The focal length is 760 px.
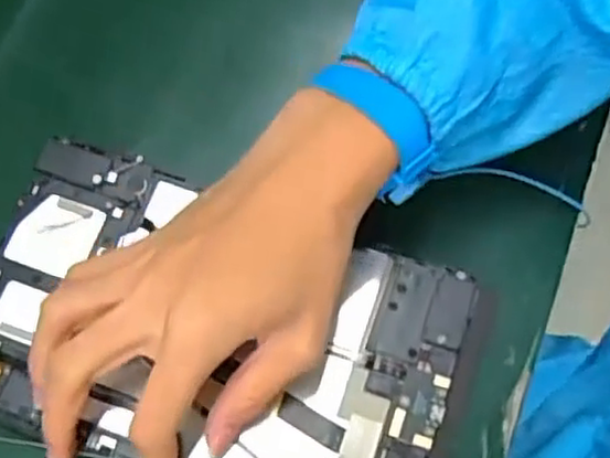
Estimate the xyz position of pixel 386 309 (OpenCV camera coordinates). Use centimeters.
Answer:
(4.1, 4.1, 38.7)

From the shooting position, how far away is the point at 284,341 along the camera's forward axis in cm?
32.7

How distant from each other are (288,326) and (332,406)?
68mm

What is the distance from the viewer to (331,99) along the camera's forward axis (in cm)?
34.1

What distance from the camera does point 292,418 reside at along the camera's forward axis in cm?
36.6

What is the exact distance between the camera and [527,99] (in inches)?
15.21

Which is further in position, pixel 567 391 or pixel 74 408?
pixel 567 391

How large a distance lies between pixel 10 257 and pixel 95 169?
6.5cm

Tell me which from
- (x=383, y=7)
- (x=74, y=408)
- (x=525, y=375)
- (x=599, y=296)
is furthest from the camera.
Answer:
(x=599, y=296)

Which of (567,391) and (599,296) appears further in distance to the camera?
(599,296)

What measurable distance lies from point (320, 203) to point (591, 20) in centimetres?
15.0

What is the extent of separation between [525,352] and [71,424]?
0.776 ft

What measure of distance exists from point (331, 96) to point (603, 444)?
7.72 inches

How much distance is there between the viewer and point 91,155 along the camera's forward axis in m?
0.41

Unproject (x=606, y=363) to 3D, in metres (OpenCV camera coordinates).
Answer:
(0.154, 0.070, 0.405)

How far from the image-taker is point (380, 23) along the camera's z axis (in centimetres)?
36.5

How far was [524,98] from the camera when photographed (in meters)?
0.39

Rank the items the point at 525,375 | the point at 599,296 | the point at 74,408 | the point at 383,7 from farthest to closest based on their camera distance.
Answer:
1. the point at 599,296
2. the point at 525,375
3. the point at 383,7
4. the point at 74,408

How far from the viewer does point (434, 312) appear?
38.8 cm

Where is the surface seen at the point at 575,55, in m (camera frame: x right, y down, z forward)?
(0.124, -0.079, 0.375)

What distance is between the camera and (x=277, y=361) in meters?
0.33

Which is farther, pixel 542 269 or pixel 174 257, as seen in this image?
pixel 542 269

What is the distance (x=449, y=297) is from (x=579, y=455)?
9.5 centimetres
